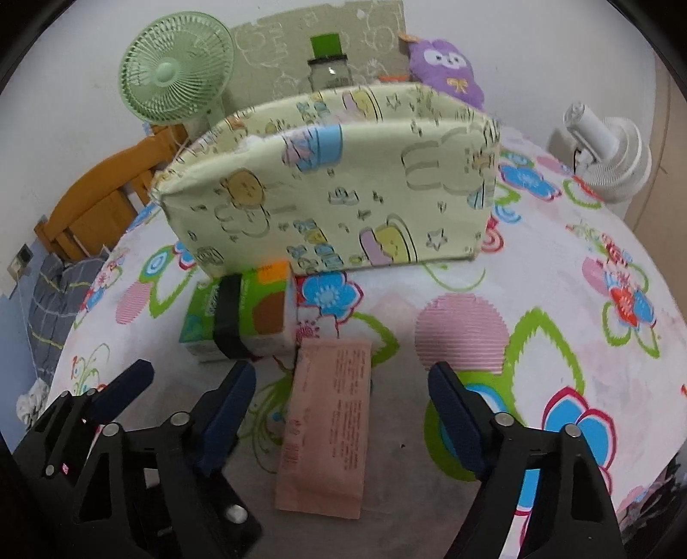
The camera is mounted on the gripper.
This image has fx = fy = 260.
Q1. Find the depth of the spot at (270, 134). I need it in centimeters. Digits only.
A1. 22.3

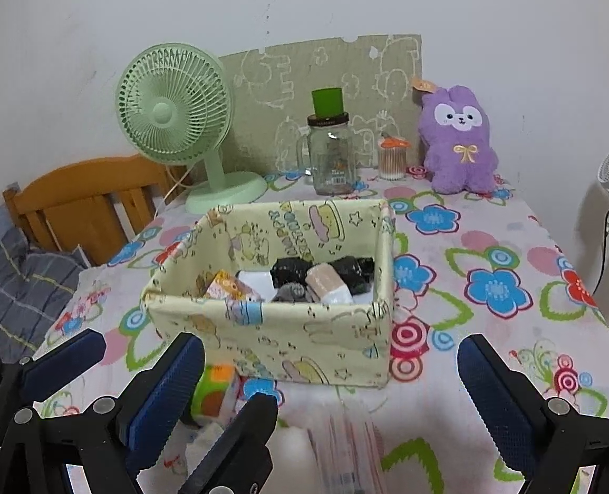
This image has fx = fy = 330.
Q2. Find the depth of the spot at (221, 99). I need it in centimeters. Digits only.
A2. 45.8

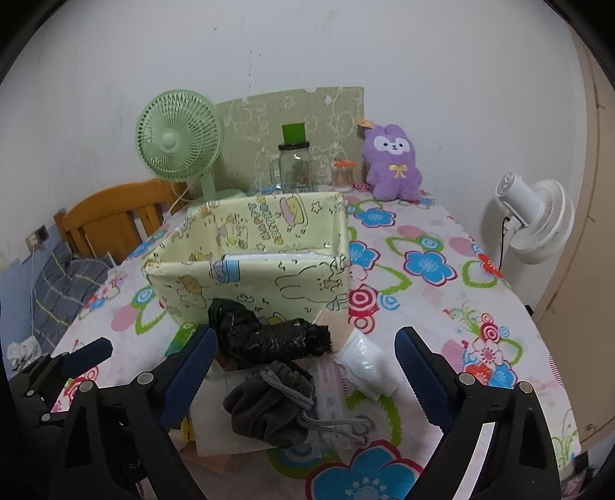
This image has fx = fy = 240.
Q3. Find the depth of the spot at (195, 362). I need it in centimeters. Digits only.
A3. 8.5

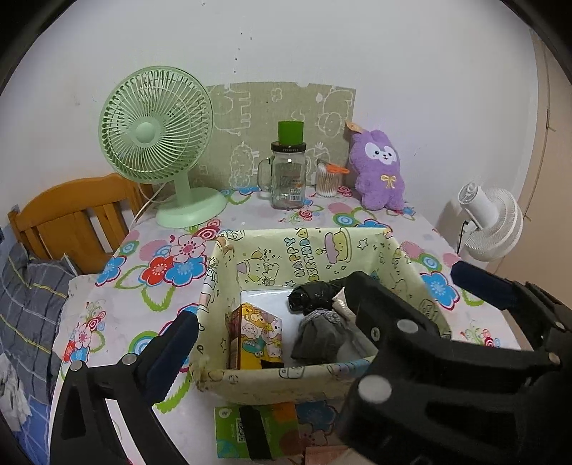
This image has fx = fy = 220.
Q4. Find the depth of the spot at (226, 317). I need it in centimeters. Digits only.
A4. 19.0

